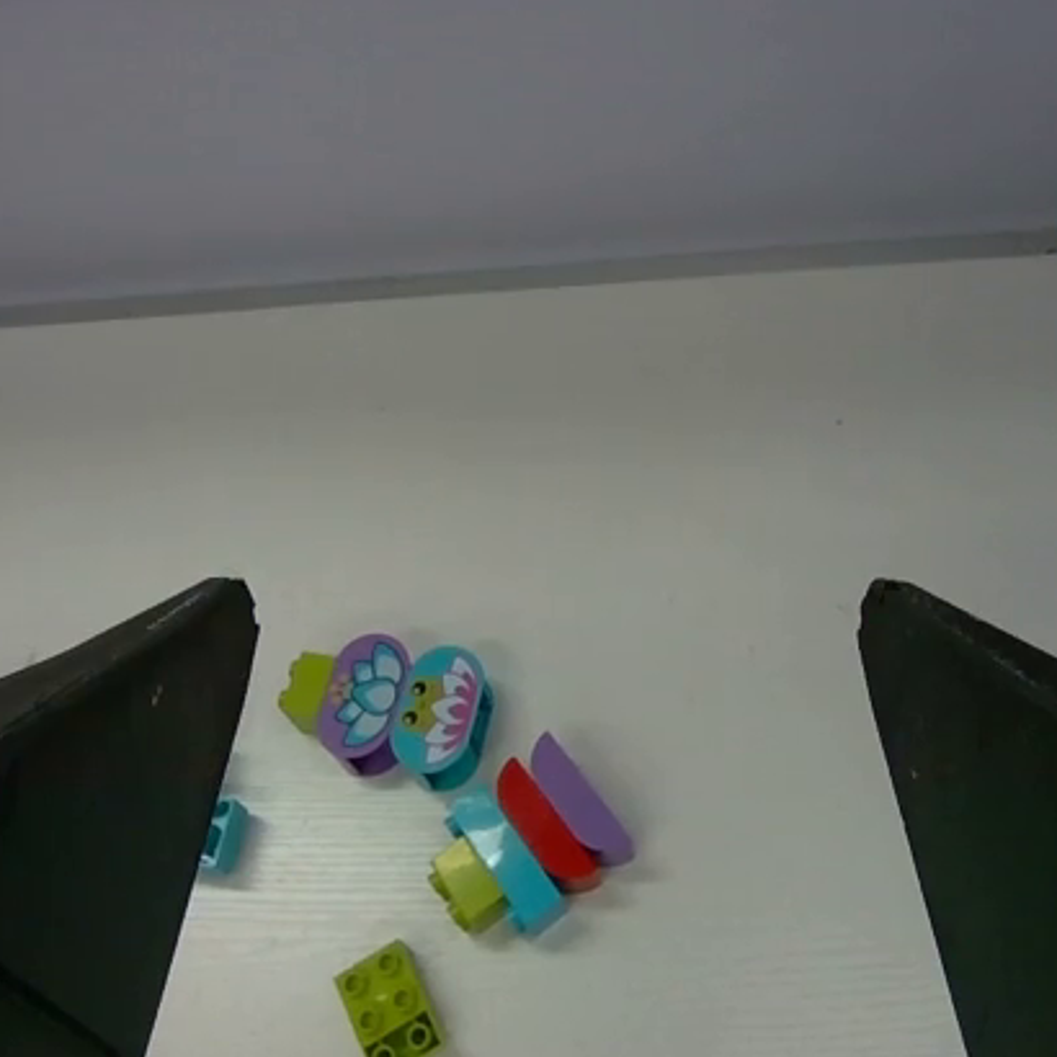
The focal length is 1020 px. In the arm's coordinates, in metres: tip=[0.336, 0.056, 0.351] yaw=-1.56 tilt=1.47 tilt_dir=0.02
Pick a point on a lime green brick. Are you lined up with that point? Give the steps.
Lime green brick: pixel (390, 1011)
Where the gripper would land if it went straight down: (639, 974)
Gap right in the image: about -0.103 m
Gap up in the image: about -0.017 m
Image right, in the arm's axes = (cos(yaw), sin(yaw)) = (cos(-1.56), sin(-1.56)) = (0.011, -1.000)
Image up, in the arm's axes = (-sin(yaw), cos(yaw)) = (1.000, 0.011)
Move = gap right * image right + gap up * image up = -0.103 * (0.011, -1.000) + (-0.017) * (1.000, 0.011) = (-0.018, 0.103) m
New position = tip + move = (0.336, 0.056) + (-0.018, 0.103) = (0.318, 0.159) m
Distance to move = sqrt((-0.018)^2 + 0.103^2) = 0.105 m
Lined up (within 0.02 m)? 0.105 >= 0.02, so no
